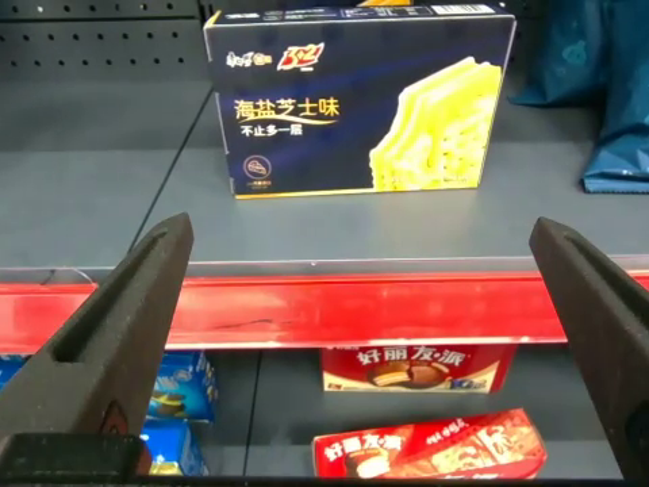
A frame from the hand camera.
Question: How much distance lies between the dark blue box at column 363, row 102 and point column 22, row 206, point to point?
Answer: ~228 millimetres

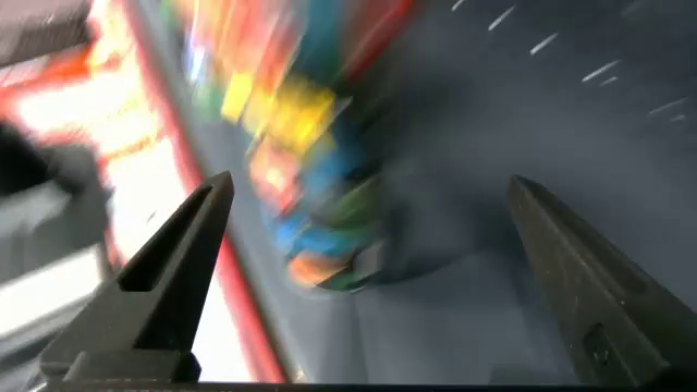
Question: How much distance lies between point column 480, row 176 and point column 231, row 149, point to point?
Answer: ~201 millimetres

